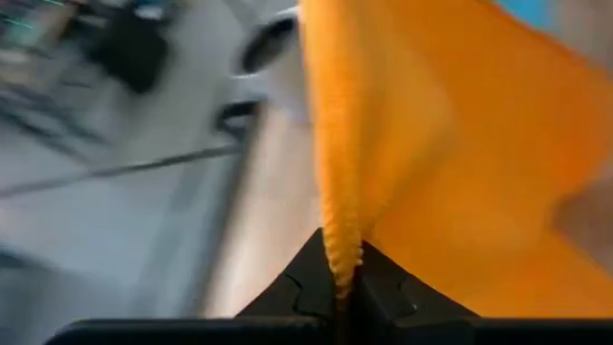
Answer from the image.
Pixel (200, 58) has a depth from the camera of 3.24 m.
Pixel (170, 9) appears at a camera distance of 4.05 m.
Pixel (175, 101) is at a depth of 3.04 m.
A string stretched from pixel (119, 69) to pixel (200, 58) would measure 0.73 m.
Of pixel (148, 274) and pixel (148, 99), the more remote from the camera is pixel (148, 99).
